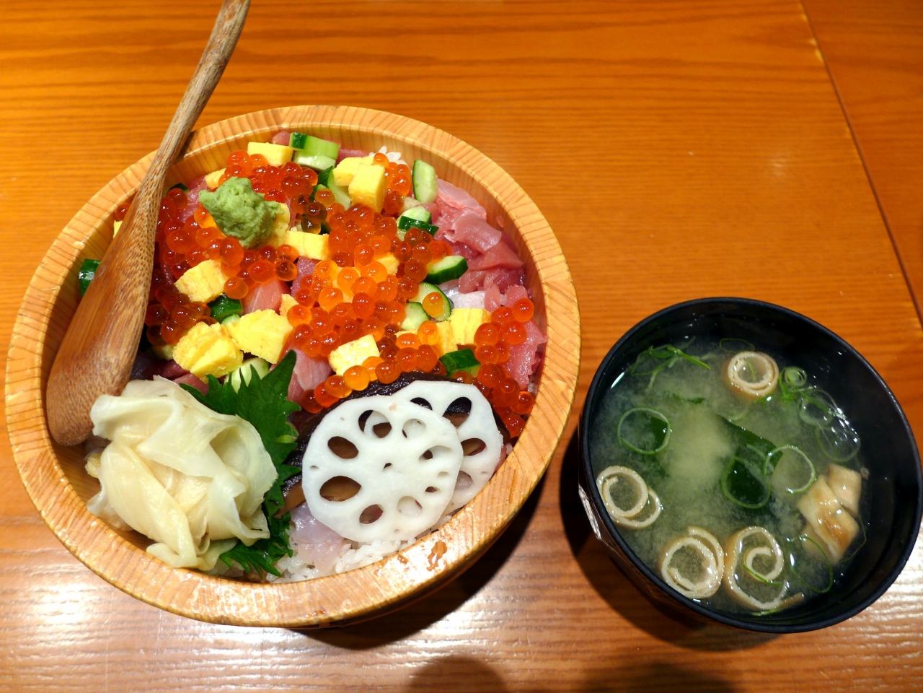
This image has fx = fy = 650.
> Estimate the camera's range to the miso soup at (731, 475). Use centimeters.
24.5
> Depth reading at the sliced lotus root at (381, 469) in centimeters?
21.8
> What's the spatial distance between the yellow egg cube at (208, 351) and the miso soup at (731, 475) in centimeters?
20.1
